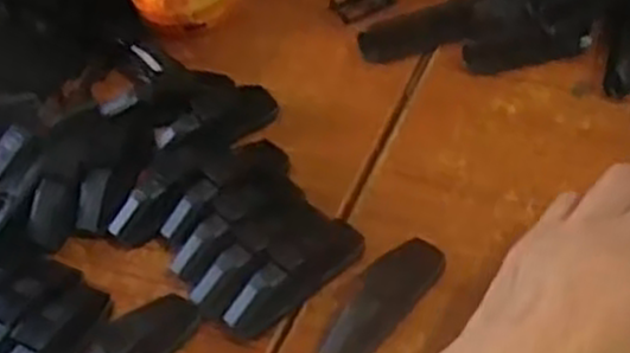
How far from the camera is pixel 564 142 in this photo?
1.536ft

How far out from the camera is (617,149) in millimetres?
459

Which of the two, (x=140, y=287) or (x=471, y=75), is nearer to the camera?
(x=140, y=287)

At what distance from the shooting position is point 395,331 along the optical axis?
0.41 meters

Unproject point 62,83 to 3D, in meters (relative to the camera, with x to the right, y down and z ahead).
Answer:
(-0.150, -0.055, 0.568)

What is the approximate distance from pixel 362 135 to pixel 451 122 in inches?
1.91

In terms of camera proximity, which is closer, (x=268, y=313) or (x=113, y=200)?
(x=268, y=313)

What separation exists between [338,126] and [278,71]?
0.193ft

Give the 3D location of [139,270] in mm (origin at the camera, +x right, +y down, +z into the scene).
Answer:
(-87, 47, 469)

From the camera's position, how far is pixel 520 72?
19.79 inches

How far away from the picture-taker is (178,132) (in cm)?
49.9

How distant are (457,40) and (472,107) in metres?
0.05

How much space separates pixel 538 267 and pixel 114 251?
223 millimetres

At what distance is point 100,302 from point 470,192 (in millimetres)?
187

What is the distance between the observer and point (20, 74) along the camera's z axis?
0.56 m

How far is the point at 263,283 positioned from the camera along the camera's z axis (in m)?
0.42

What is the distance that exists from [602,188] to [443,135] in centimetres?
12.5

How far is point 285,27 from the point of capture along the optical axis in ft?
1.86

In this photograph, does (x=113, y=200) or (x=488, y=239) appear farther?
(x=113, y=200)

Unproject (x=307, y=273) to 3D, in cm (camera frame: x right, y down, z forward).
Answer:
(-0.3, 4.4, 42.1)

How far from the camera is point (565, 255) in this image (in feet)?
1.17

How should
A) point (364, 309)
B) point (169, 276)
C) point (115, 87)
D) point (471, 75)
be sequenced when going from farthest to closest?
point (115, 87) → point (471, 75) → point (169, 276) → point (364, 309)

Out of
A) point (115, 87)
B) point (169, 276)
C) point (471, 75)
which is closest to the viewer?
point (169, 276)
